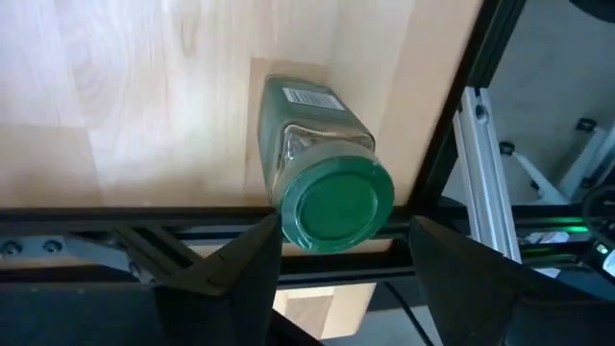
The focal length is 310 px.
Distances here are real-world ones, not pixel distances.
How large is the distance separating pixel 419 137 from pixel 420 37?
0.07 meters

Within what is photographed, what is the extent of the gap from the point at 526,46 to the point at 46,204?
4.564ft

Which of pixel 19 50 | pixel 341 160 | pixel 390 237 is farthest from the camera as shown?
pixel 390 237

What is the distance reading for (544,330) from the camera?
50 mm

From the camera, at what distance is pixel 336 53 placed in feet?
0.62

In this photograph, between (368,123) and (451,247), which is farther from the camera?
(368,123)

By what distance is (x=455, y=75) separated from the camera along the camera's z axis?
0.22m

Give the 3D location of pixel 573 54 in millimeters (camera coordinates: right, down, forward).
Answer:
(993, -461, 1164)

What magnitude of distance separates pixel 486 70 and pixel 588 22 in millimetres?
1340

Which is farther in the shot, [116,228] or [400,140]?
[400,140]

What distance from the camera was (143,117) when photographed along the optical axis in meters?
0.18

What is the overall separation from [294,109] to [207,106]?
72mm

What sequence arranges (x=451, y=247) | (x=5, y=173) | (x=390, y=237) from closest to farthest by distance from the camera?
(x=451, y=247)
(x=5, y=173)
(x=390, y=237)

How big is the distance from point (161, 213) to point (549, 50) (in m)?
1.43

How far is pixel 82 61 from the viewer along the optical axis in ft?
0.53

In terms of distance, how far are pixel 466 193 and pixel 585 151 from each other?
5.497 ft

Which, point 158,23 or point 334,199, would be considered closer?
point 334,199

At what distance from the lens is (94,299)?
3.5cm

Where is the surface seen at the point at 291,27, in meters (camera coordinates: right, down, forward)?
(-0.011, -0.085, 0.176)

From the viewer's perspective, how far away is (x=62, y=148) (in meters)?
0.18

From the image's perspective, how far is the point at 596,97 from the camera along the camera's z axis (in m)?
1.31

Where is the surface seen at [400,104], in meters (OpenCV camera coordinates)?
(0.063, -0.051, 0.218)

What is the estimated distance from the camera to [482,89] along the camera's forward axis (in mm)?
218
